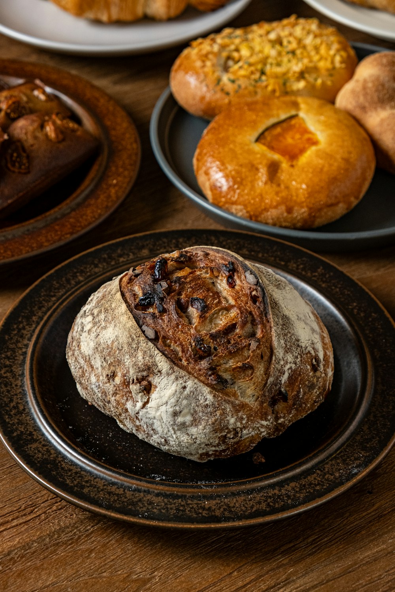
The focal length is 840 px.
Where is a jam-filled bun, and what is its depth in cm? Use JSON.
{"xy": [284, 162], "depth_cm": 51.0}
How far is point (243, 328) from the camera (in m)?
0.39
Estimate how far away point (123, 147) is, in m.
0.56
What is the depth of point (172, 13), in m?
0.68
